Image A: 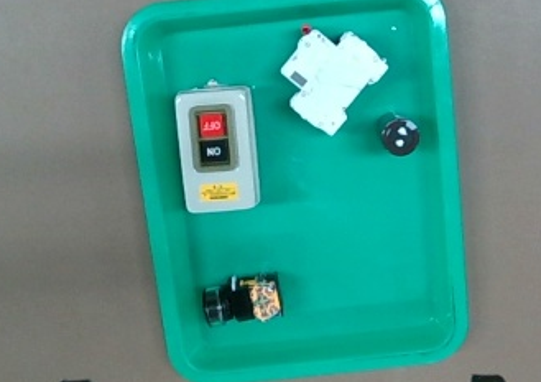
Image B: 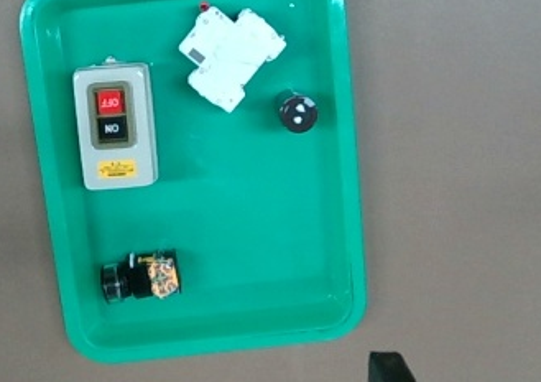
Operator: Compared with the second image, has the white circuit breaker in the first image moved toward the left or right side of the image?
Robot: Right
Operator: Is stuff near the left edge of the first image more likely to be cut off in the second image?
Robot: Yes
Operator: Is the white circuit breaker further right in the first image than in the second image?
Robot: Yes
